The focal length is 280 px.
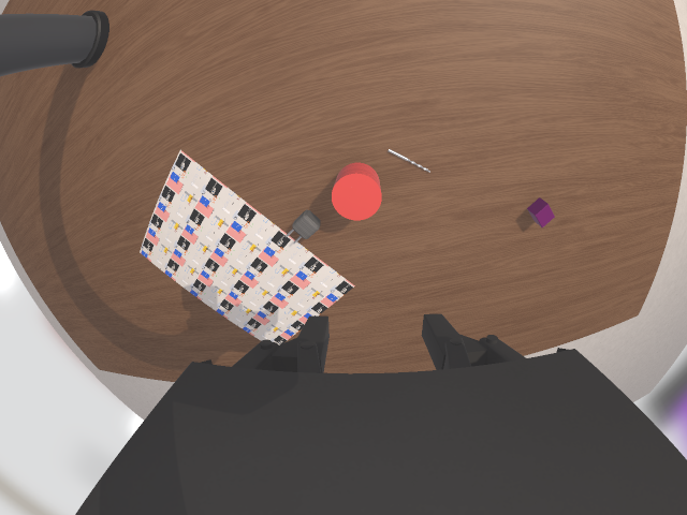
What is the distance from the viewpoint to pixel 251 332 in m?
0.459

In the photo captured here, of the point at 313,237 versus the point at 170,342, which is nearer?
the point at 313,237

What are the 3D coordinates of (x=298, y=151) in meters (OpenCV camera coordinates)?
(-0.049, -0.117, 0.293)

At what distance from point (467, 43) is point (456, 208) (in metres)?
0.193

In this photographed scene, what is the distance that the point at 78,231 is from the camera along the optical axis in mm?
376

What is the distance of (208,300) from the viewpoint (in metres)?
0.428

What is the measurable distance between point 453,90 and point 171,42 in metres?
0.331

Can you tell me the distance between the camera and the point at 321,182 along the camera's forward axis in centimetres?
31.1

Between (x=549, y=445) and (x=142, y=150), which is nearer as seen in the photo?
(x=549, y=445)

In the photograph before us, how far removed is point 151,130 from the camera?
28.0 centimetres

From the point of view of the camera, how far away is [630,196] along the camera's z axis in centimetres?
26.4

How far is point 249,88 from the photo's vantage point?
0.256m

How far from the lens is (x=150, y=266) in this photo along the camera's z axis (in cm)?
40.2

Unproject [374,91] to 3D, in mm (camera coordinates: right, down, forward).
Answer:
(31, -170, 252)

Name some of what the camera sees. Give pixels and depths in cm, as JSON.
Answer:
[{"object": "block", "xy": [541, 212], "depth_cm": 27.9}, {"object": "plug", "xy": [305, 225], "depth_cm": 31.7}, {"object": "cylinder", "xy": [356, 192], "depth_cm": 26.6}]

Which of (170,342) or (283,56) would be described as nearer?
(283,56)

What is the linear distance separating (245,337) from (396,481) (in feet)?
1.608

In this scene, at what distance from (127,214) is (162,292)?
0.513 feet
